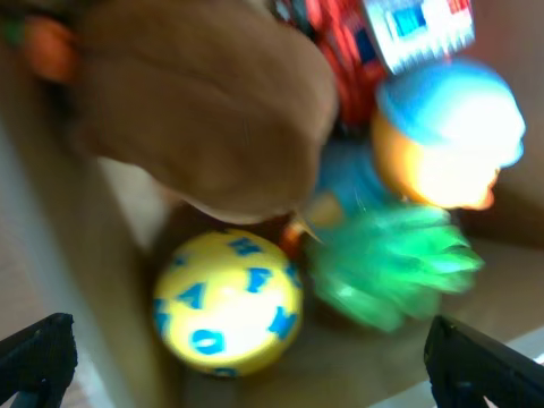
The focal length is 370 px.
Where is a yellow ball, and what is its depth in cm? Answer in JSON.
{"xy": [228, 294], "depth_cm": 14.7}
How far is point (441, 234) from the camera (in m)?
0.146
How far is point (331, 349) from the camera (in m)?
0.161
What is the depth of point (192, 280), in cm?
15.1
